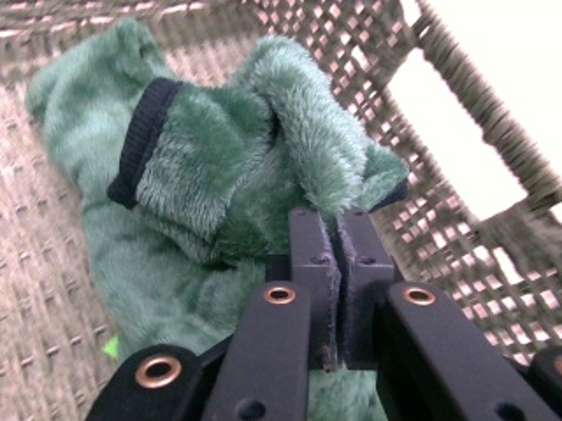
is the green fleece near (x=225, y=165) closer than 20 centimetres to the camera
Yes
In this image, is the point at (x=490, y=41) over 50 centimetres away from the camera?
No
